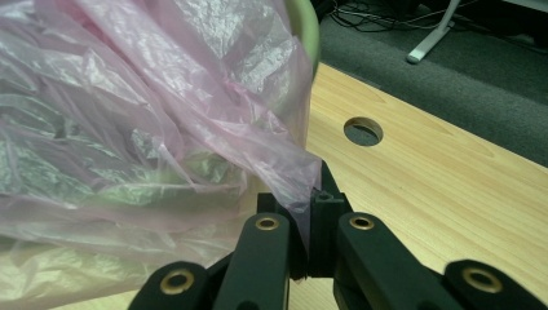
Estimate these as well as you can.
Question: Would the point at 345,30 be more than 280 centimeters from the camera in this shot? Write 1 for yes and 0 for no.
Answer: 0

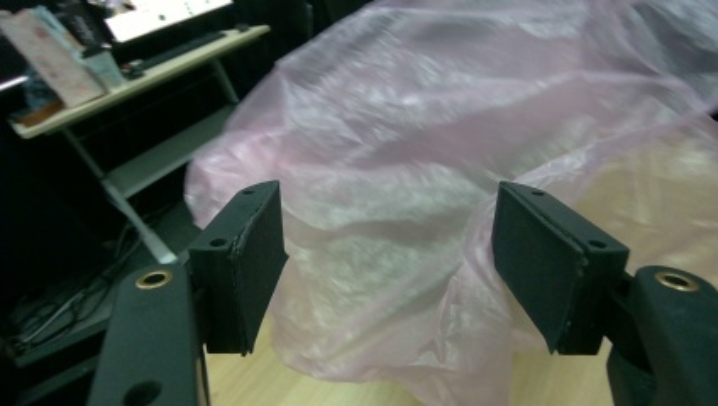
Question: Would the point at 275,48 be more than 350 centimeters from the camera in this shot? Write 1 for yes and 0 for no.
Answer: 0

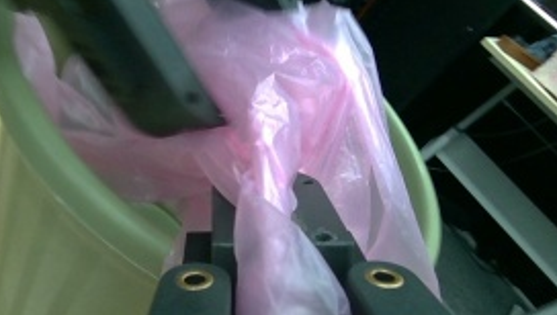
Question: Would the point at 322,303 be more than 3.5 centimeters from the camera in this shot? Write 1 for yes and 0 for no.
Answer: 1

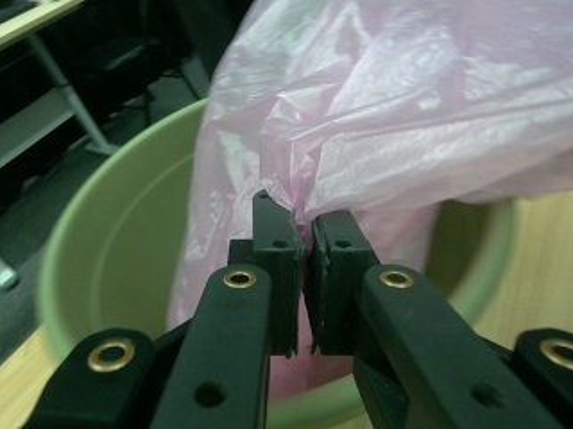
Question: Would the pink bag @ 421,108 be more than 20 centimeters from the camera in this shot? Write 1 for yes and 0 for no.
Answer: 0

